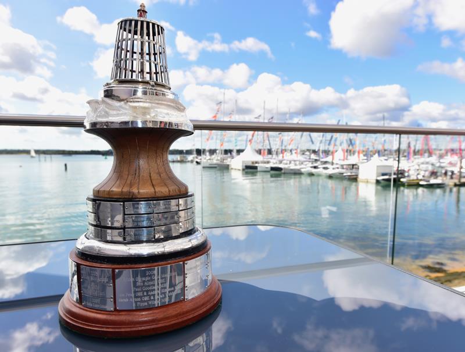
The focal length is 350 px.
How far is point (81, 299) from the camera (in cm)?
54.0
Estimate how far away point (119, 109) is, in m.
0.534
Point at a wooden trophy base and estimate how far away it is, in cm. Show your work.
Pixel: (139, 296)
Endpoints: (58, 305), (220, 287)
Span in the image = √((220 - 58)² + (305 - 287)²) = 163 px
True span ≈ 24.4 cm
Depth = focal length · true span / span in the image = 350 · 24.4 / 163 = 52.4 cm
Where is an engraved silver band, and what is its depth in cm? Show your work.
Pixel: (140, 284)
Endpoints: (70, 290), (212, 276)
Span in the image = √((212 - 70)² + (290 - 276)²) = 143 px
True span ≈ 21.4 cm
Depth = focal length · true span / span in the image = 350 · 21.4 / 143 = 52.4 cm
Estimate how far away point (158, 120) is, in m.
0.531
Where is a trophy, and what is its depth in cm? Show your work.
Pixel: (140, 206)
Endpoints: (138, 334), (142, 3)
Span in the image = √((142 - 138)² + (334 - 3)²) = 331 px
True span ≈ 51.6 cm
Depth = focal length · true span / span in the image = 350 · 51.6 / 331 = 54.6 cm
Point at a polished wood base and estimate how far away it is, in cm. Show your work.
Pixel: (138, 316)
Endpoints: (63, 323), (216, 307)
Span in the image = √((216 - 63)² + (323 - 307)²) = 154 px
True span ≈ 22.9 cm
Depth = focal length · true span / span in the image = 350 · 22.9 / 154 = 52.0 cm
